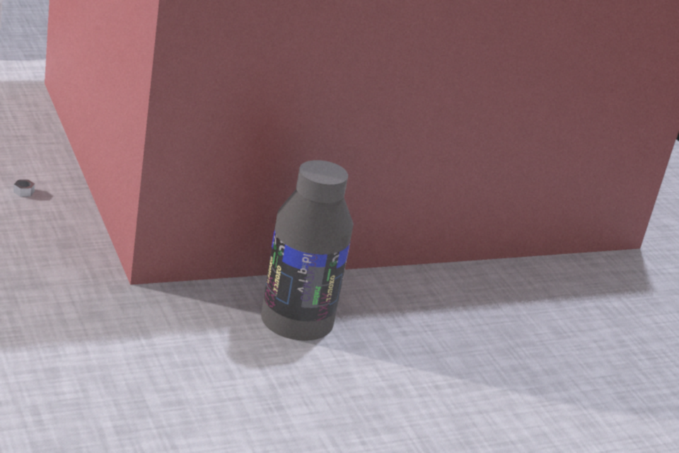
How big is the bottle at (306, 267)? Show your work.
Physical size: about 11.5 cm
Opposite edges: (294, 339), (325, 162)
Size in pixels = sqrt((325 - 294)^2 + (339 - 162)^2) = 180 px
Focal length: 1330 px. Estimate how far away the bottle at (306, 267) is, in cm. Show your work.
Distance from the camera = focal length * physical size / size in pixels = 1330 * 11.5 / 180 = 85.0 cm
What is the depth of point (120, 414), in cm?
75.1
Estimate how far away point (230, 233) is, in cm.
87.1
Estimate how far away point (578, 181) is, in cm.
96.0
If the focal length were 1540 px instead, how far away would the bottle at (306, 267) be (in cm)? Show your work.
Distance from the camera = focal length * physical size / size in pixels = 1540 * 11.5 / 180 = 98.4 cm
